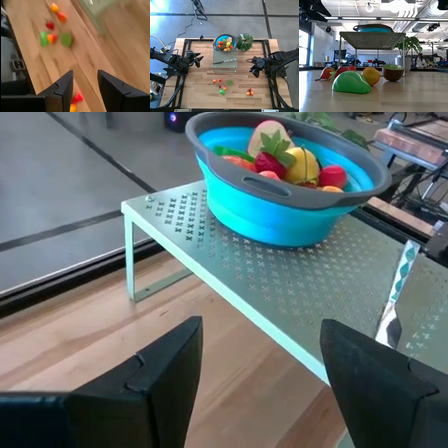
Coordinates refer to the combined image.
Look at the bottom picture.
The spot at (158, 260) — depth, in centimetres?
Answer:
~48.9 centimetres
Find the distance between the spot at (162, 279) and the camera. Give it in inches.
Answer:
~18.0 inches
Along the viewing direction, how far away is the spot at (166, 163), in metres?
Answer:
~2.795 metres
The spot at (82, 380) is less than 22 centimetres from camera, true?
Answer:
nope
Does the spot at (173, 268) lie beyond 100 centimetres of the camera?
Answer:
nope
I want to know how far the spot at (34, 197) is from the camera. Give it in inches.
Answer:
~81.0 inches
